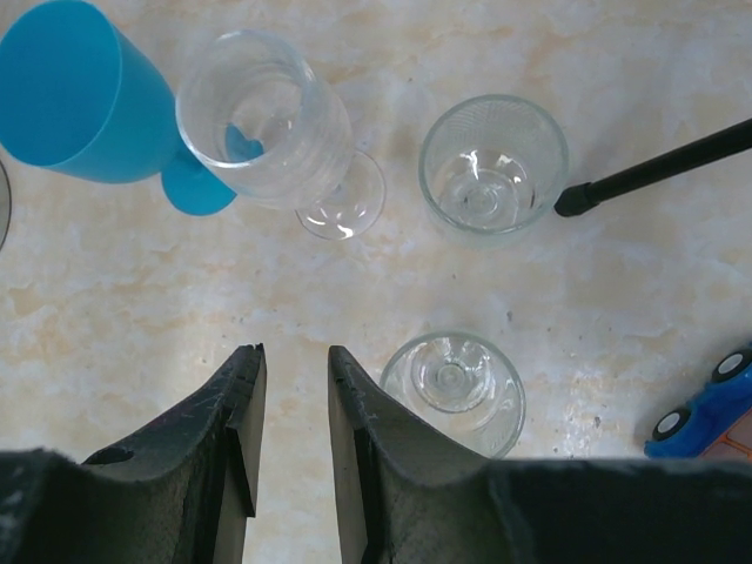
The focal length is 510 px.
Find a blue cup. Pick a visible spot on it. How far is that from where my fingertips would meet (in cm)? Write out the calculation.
Where the fingertips would meet: pixel (292, 355), depth ≈ 14.9 cm
Blue cup: pixel (79, 93), depth ≈ 29.2 cm
Forward = object depth - fingertip depth = 29.2 - 14.9 = 14.3 cm
Right of the fingertips ≈ -12.7 cm
Down from the fingertips ≈ -13.2 cm
Distance = √(forward² + right² + down²) = √(14.3² + (-12.7)² + (-13.2)²) = 23.2 cm
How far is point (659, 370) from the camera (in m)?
0.313
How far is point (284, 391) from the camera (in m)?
0.381
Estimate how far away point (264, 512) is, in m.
0.380
